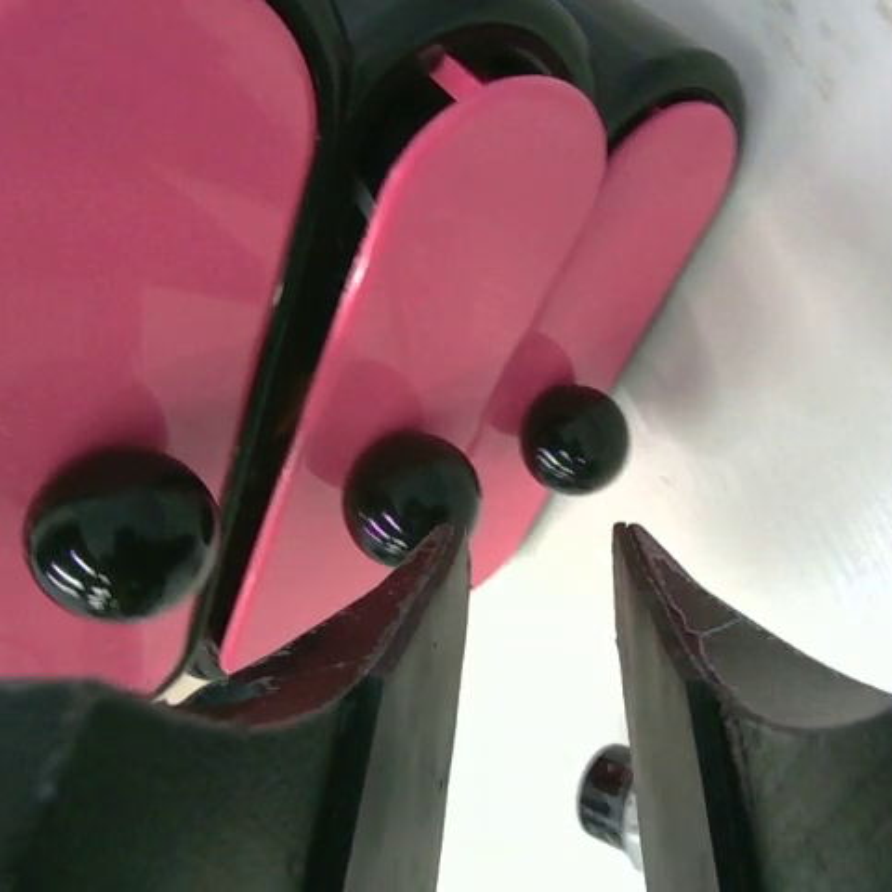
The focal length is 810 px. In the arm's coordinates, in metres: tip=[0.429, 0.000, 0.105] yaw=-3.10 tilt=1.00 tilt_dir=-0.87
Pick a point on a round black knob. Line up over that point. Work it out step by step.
Round black knob: pixel (123, 524)
Going straight down, the gripper lands at: (783, 468)
Error right in the picture: about -0.039 m
Error up in the picture: about 0.007 m (as if seen from straight overhead; perspective puts the point's pixel below the landing spot)
Picture right, in the arm's axes = (cos(yaw), sin(yaw)) = (cos(-3.10), sin(-3.10)) = (-0.999, -0.042)
Picture up, in the arm's axes = (-sin(yaw), cos(yaw)) = (0.042, -0.999)
Move = error right * picture right + error up * picture up = -0.039 * (-0.999, -0.042) + 0.007 * (0.042, -0.999) = (0.039, -0.005) m
Goal = tip + move = (0.429, 0.000) + (0.039, -0.005) = (0.468, -0.005) m
Length of the move = sqrt(0.039^2 + (-0.005)^2) = 0.039 m
Lined up to begin with (within 0.02 m)? 0.039 >= 0.02, so no
